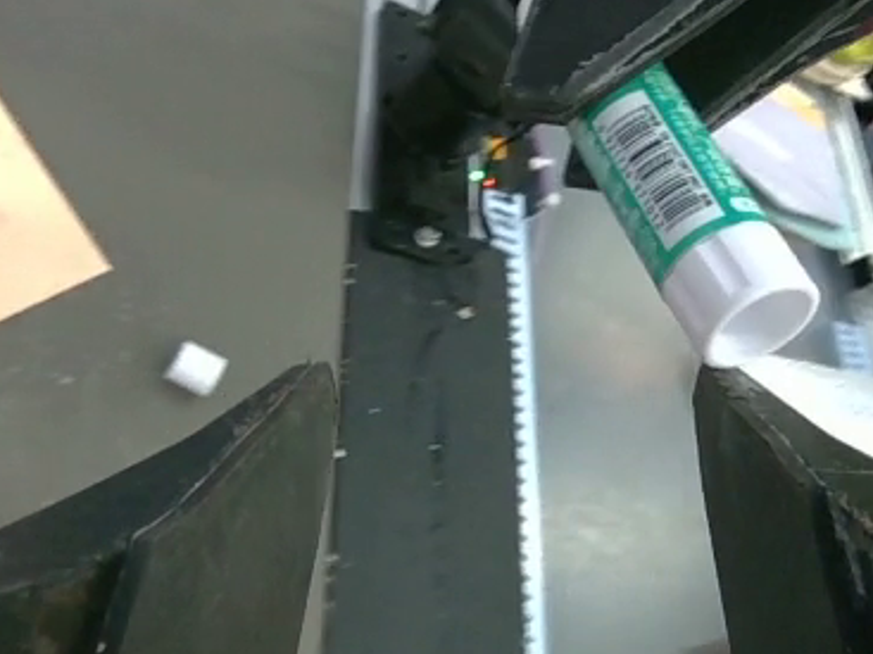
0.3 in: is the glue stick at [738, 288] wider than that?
Yep
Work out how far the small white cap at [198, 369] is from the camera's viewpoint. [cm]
44.0 cm
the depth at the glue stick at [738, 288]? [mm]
125 mm
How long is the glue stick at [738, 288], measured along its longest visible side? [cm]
4.6 cm
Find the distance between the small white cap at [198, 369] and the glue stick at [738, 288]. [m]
0.364 m
